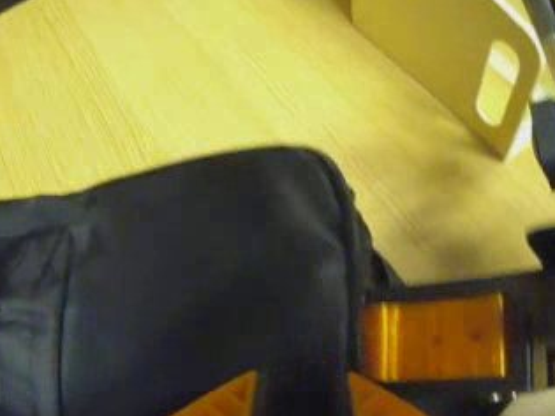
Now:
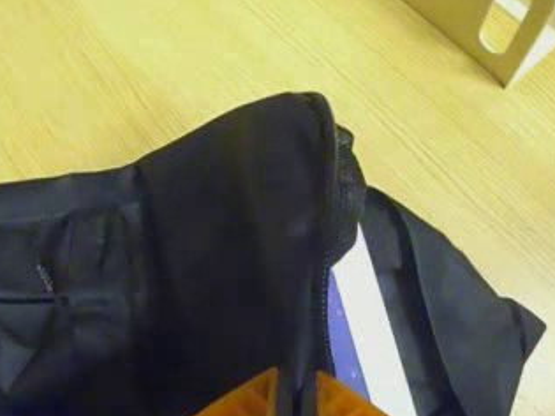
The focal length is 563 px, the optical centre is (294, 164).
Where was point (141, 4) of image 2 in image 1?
[159, 63]
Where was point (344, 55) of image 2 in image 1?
[342, 123]
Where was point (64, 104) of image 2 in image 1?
[72, 149]
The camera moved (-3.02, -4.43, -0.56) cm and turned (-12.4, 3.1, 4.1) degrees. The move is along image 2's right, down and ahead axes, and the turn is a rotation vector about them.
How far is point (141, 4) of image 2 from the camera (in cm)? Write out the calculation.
Same point in image 1: (159, 63)
Lens distortion: too large to triangulate
Estimated depth ≈ 51.7 cm
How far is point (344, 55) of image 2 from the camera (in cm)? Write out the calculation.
Same point in image 1: (342, 123)
Lens distortion: too large to triangulate
Estimated depth ≈ 48.9 cm
